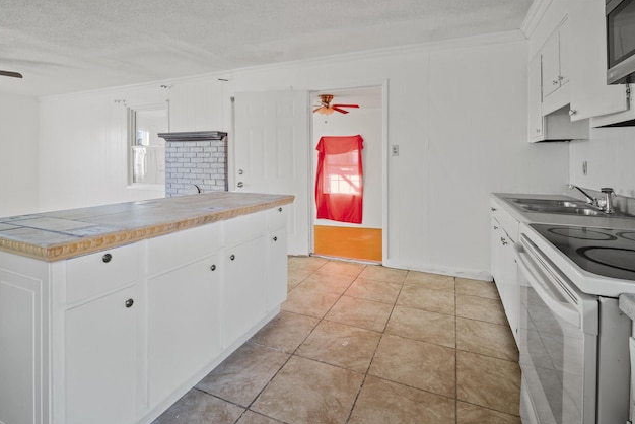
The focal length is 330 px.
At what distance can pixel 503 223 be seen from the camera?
244 centimetres

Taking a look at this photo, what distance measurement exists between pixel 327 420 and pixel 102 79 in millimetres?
5642

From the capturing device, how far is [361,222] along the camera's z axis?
6254 millimetres

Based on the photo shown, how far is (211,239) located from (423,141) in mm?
2656

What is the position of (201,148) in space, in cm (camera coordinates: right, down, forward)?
(-168, -92, 477)

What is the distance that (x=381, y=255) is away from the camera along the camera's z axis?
4320mm

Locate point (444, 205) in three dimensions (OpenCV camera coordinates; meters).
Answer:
(1.35, -0.07, 3.50)

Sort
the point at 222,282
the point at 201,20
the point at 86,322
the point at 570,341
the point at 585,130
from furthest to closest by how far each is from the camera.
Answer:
1. the point at 201,20
2. the point at 585,130
3. the point at 222,282
4. the point at 86,322
5. the point at 570,341

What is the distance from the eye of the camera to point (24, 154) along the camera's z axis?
614 cm

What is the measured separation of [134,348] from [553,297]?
146cm

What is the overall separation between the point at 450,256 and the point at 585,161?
4.68 ft

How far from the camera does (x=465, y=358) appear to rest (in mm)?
1964

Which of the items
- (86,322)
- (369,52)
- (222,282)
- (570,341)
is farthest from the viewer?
(369,52)

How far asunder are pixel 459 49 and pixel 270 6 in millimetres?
1933

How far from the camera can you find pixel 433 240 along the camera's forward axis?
3.55 meters

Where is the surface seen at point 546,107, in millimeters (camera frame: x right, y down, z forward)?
(1695, -778, 2447)

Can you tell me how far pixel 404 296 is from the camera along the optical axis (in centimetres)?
292

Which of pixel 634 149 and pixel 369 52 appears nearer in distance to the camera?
pixel 634 149

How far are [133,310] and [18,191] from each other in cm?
686

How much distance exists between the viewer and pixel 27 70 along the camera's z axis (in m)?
4.51

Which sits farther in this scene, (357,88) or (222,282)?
(357,88)

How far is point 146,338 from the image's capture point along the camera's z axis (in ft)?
4.38

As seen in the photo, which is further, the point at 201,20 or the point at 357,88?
the point at 357,88
